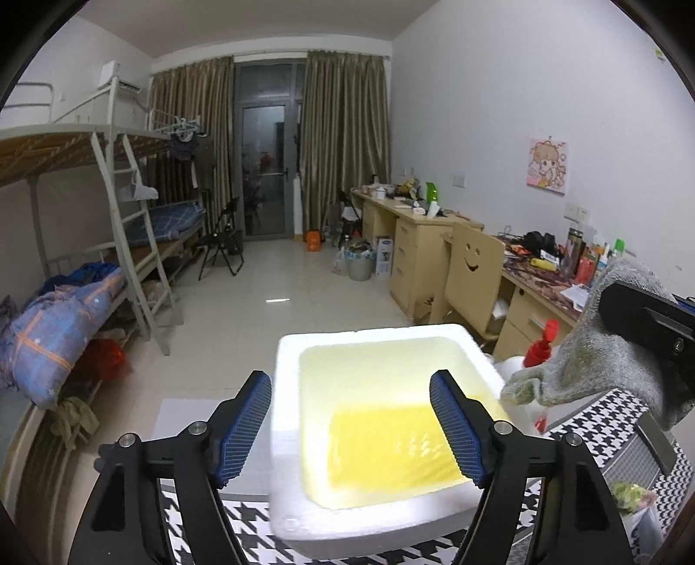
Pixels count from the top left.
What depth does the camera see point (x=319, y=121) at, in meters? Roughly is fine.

approximately 2.84 meters

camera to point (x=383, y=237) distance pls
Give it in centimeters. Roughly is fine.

approximately 246 centimeters

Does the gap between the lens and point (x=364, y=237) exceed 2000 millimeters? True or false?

true

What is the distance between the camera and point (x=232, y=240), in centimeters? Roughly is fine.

approximately 284 centimeters

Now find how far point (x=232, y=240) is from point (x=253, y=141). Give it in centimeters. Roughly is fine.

approximately 144 centimeters

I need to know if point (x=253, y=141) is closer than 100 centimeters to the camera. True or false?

false

